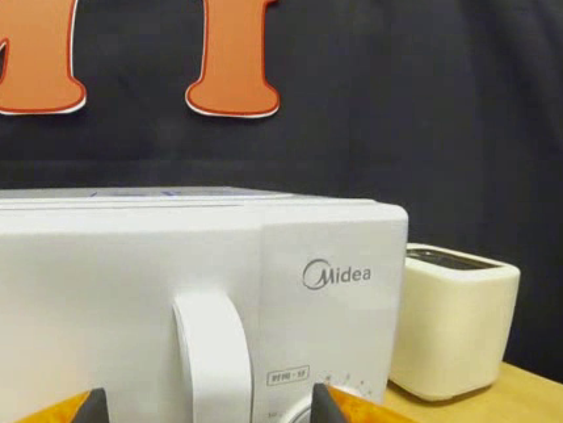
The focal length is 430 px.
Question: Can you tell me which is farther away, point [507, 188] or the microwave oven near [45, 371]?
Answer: Point [507, 188]

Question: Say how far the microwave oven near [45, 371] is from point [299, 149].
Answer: 69.1 centimeters

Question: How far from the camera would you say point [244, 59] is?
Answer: 70.9 centimeters

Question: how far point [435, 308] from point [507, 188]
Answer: 51.2 centimeters

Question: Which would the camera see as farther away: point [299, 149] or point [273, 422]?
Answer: Point [299, 149]

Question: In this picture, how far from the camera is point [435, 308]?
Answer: 39.8 centimeters

